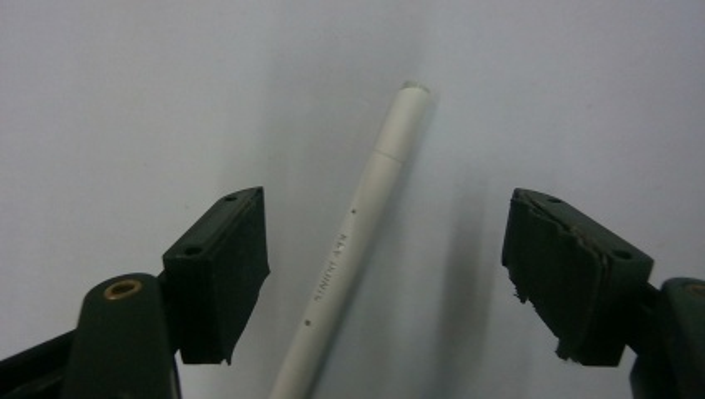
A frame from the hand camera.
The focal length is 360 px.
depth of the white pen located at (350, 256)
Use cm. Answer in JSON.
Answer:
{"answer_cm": 14.1}
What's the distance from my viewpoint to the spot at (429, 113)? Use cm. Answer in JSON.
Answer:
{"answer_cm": 14.0}
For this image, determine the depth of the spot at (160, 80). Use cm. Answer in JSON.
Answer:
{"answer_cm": 17.7}
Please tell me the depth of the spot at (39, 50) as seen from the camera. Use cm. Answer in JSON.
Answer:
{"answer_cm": 20.1}
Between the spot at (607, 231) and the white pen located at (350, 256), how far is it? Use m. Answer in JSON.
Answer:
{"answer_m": 0.088}
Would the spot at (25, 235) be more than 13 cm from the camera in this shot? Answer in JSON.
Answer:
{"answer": true}
